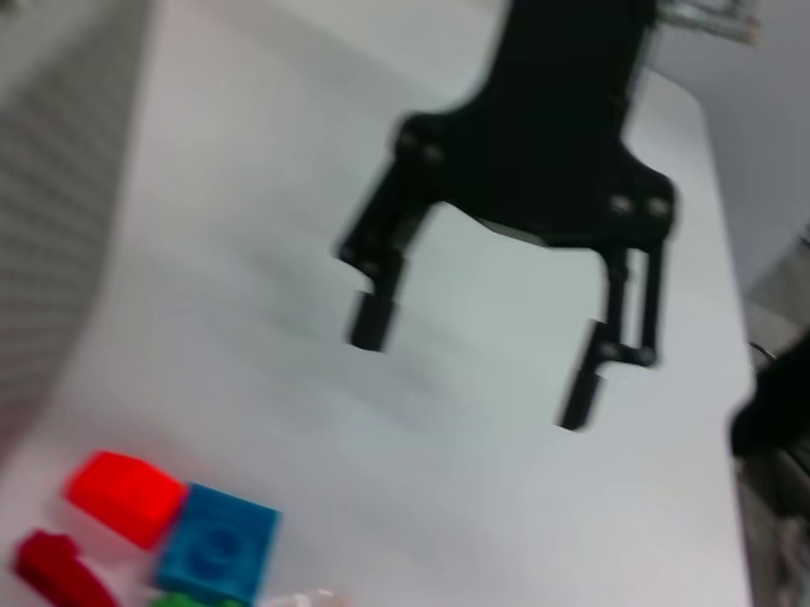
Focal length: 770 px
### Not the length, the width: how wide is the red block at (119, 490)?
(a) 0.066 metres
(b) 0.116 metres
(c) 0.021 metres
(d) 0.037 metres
(c)

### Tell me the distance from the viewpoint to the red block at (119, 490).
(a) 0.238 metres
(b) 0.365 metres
(a)

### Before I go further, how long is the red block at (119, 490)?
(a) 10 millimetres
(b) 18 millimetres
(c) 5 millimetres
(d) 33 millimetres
(d)

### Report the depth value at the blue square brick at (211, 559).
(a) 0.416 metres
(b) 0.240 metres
(b)

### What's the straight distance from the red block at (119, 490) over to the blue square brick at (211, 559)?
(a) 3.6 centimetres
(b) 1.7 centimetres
(a)

